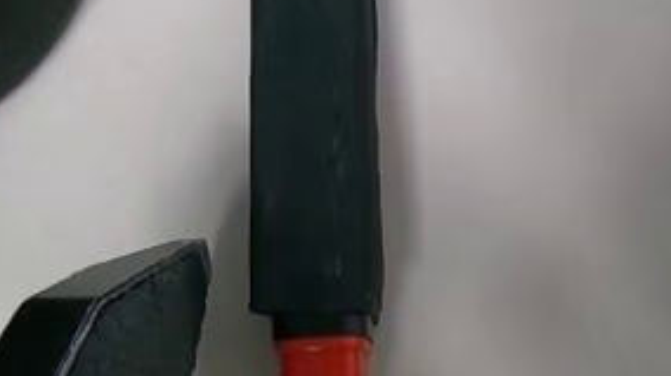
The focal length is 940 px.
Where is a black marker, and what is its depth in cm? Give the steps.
Position in the image: (310, 131)
Edges: (251, 125), (376, 125)
Apparent size = 376 - 251 = 125 px
Actual size: about 1.5 cm
Distance from the camera = focal length * actual size / apparent size = 940 * 1.5 / 125 = 11.3 cm
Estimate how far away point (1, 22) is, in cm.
11.6
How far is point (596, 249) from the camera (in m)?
0.111
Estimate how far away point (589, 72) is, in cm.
11.8
